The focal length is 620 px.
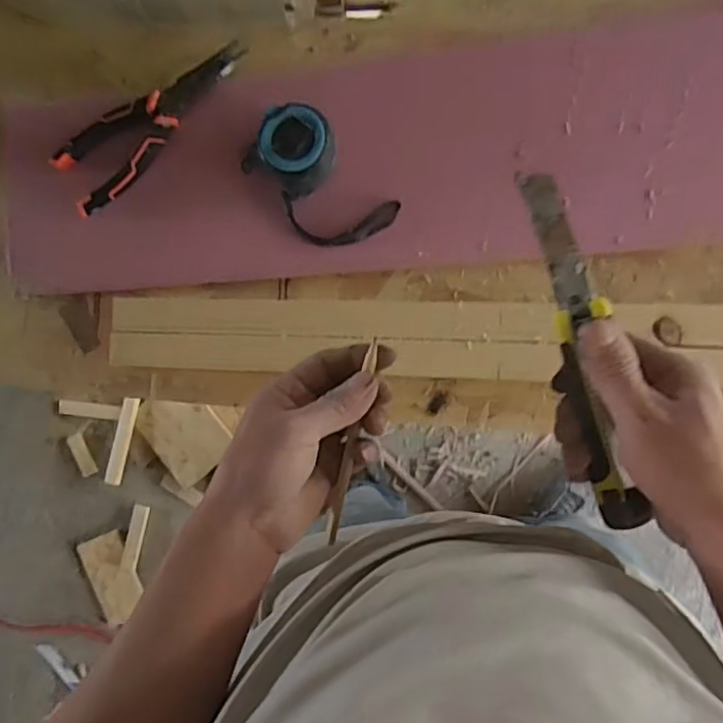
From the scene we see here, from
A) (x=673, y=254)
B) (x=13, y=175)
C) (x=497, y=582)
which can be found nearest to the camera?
(x=497, y=582)

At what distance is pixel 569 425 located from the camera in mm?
366

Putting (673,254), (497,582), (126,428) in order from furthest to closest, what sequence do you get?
(126,428) → (673,254) → (497,582)

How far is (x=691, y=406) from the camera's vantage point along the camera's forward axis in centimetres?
31.2

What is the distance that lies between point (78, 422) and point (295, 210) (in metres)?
1.11

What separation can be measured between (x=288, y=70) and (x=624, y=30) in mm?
265

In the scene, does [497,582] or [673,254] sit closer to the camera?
[497,582]

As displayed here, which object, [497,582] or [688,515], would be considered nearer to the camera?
[497,582]

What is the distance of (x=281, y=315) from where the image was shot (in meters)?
0.51

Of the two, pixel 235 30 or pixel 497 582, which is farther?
pixel 235 30

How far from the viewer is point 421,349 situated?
48.8cm

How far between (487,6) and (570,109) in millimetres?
117

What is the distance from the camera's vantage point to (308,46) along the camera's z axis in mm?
536

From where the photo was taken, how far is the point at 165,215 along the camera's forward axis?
1.731 ft

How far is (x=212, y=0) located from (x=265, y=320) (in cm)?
26.0

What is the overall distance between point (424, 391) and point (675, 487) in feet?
0.72

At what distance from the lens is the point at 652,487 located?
32.4cm

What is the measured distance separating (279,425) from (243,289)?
22.4 centimetres

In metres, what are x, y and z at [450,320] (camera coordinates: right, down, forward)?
(0.067, -0.030, 0.486)

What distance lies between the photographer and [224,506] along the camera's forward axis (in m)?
0.33

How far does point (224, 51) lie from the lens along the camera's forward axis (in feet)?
1.73

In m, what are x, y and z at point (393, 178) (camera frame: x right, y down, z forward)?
(0.024, -0.145, 0.509)

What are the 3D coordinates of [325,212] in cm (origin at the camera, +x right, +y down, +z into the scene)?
(-3.0, -11.8, 50.4)
